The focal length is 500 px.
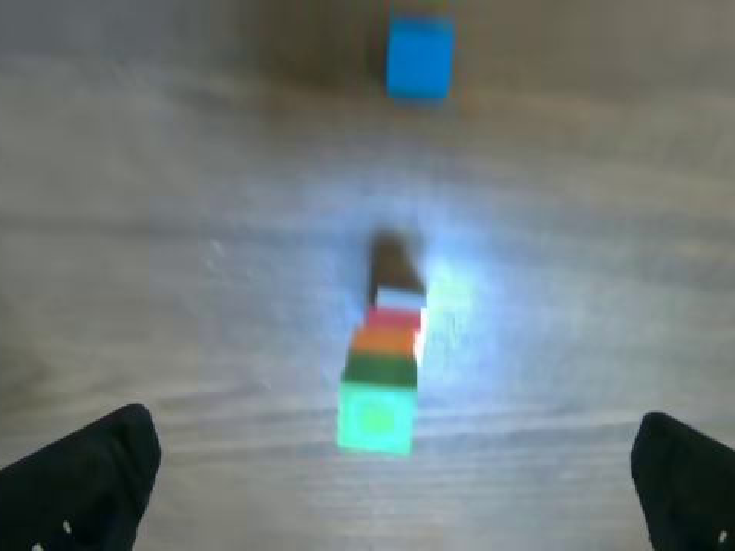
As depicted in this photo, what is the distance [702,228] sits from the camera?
242 millimetres

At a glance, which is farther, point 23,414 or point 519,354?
point 23,414

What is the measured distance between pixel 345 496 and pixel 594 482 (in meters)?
0.149

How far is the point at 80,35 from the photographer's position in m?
0.245

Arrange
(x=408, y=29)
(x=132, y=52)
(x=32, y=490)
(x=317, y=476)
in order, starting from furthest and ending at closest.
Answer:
(x=317, y=476)
(x=132, y=52)
(x=408, y=29)
(x=32, y=490)

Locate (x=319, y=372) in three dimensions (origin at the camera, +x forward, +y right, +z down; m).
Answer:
(0.282, -0.027, 0.055)

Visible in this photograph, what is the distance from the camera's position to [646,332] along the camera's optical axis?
0.259m

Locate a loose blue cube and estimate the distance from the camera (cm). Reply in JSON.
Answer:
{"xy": [418, 57], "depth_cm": 21.0}

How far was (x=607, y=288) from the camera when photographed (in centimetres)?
25.4

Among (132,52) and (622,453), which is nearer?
(132,52)

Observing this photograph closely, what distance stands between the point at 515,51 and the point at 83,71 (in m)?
0.206

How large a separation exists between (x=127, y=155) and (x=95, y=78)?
0.038 m

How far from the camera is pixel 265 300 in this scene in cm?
27.3

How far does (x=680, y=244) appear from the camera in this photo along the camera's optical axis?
24.4cm

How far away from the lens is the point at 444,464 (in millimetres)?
292

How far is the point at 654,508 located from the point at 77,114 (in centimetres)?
28.4

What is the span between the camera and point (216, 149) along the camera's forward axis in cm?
25.2

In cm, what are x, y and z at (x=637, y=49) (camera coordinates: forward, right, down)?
(22.4, 12.4, -10.4)
